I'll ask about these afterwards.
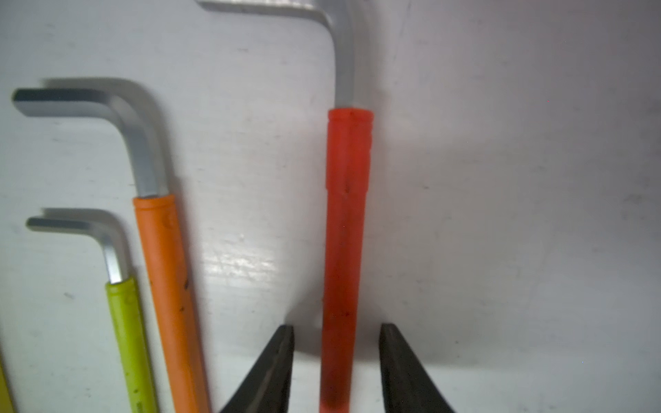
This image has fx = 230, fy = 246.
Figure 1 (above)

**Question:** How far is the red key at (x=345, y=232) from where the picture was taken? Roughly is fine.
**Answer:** 74 mm

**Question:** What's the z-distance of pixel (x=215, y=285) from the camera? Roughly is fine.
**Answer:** 90 mm

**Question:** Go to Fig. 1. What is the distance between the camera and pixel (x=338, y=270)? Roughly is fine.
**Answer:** 77 mm

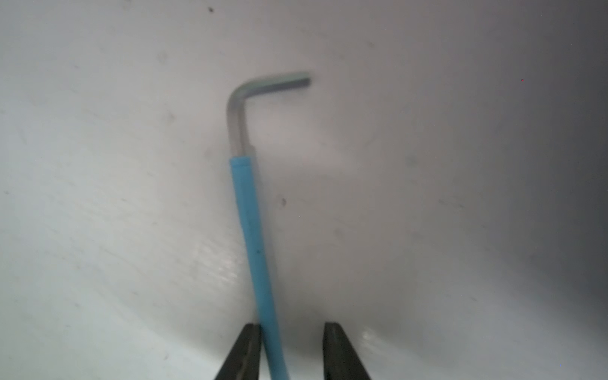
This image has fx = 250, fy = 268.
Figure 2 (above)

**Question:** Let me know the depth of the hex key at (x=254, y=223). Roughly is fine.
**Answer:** 87 mm

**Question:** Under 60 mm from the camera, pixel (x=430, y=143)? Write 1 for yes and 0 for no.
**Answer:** 0

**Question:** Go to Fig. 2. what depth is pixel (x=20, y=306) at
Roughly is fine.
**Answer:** 90 mm

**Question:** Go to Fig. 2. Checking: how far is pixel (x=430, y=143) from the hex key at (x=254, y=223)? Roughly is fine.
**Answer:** 64 mm

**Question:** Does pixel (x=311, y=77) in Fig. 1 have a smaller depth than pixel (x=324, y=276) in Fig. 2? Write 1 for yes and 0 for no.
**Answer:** 1

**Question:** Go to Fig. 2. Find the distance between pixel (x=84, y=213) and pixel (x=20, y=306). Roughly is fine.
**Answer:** 48 mm

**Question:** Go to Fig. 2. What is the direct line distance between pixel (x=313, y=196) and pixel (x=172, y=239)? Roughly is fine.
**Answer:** 54 mm

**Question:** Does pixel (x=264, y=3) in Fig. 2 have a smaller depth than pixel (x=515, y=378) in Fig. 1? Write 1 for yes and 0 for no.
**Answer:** 1

